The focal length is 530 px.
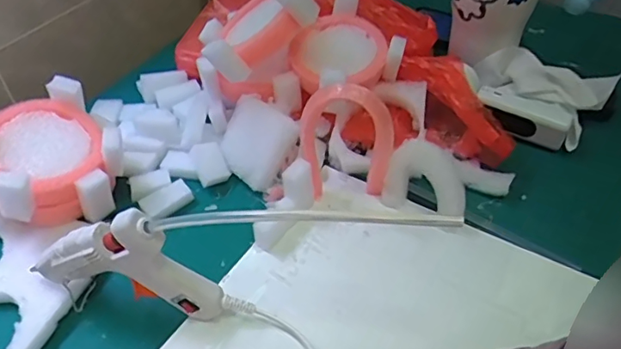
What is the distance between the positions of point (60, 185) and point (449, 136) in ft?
1.202

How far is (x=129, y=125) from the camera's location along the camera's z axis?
1.858ft

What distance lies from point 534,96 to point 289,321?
0.363 metres

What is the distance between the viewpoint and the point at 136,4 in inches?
32.18

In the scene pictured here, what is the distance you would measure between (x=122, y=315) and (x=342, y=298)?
0.601 ft

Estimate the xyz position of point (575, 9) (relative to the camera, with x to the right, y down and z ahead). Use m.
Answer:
(0.301, -0.187, 0.605)

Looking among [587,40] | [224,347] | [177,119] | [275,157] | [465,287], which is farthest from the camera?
[587,40]

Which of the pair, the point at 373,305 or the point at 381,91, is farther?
the point at 381,91

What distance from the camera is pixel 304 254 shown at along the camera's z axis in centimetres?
46.7

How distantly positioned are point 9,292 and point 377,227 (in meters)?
0.314

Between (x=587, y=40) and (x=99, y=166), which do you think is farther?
(x=587, y=40)

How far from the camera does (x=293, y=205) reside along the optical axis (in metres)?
0.481

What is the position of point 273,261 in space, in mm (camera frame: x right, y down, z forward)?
(-32, 75, 461)

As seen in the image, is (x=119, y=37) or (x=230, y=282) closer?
(x=230, y=282)

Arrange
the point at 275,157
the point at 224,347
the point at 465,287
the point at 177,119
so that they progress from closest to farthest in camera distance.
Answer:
the point at 224,347
the point at 465,287
the point at 275,157
the point at 177,119

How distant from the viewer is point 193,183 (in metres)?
0.537

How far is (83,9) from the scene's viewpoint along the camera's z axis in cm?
75.4

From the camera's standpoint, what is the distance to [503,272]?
0.454 m

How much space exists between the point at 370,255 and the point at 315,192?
80 millimetres

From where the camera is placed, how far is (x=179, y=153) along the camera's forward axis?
0.559 meters

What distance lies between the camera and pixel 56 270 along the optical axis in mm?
407

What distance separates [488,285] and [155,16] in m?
0.662

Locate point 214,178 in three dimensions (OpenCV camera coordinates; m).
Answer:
(-0.096, 0.004, 0.536)
